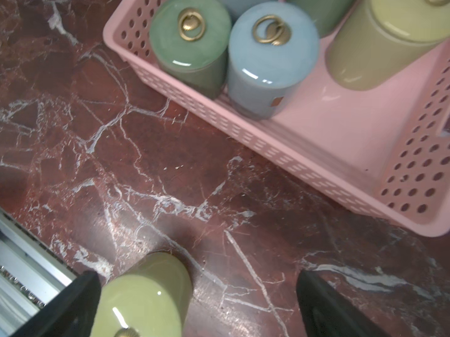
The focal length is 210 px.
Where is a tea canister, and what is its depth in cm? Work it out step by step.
Position in the image: (190, 24)
Endpoints: (149, 38), (226, 47)
Size in pixels = √((226 - 149)² + (47 - 38)²) = 78 px
True size ≈ 7.4 cm
Depth = focal length · true size / size in pixels = 210 · 7.4 / 78 = 19.9 cm
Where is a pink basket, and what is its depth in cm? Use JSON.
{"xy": [376, 147], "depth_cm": 24.7}
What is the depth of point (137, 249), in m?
0.259
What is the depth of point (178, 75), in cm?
20.8
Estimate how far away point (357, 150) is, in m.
0.249
